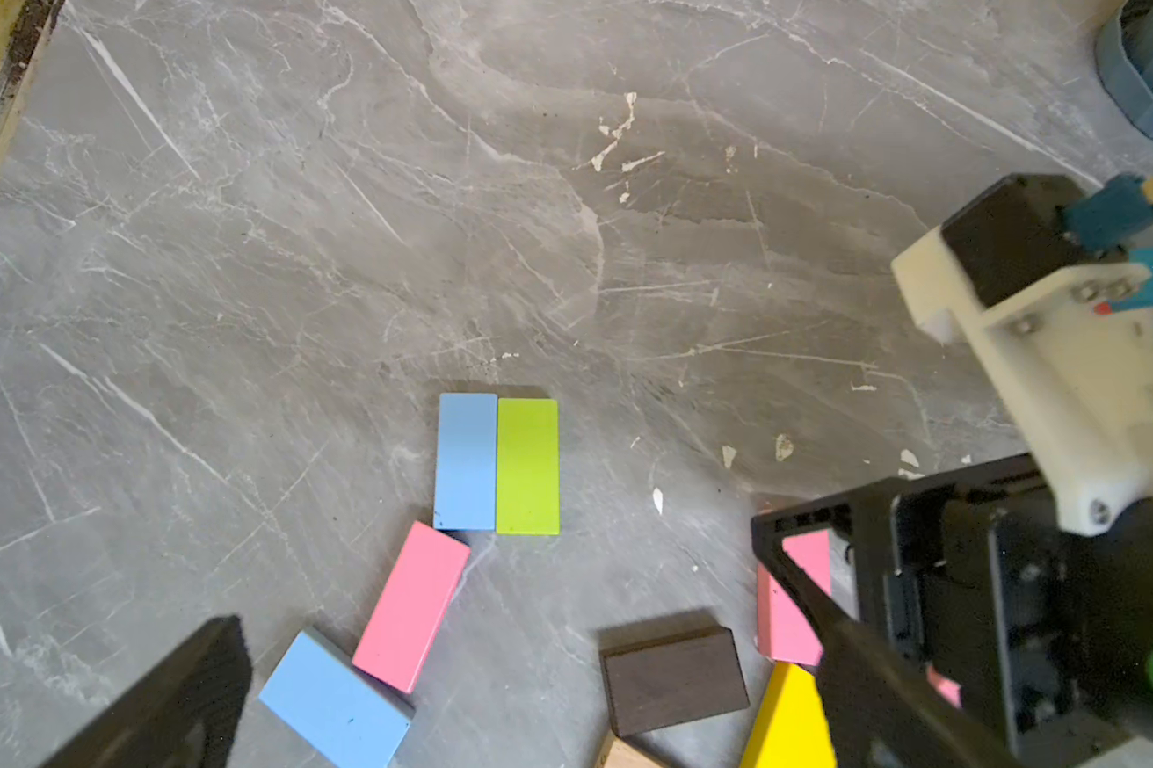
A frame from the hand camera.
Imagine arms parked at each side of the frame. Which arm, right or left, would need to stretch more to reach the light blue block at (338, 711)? Right.
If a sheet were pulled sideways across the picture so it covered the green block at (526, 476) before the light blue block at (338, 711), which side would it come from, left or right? Right.
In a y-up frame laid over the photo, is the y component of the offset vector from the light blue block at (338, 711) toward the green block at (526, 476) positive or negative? Positive.
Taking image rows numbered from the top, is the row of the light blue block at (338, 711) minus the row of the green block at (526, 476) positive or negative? Positive.
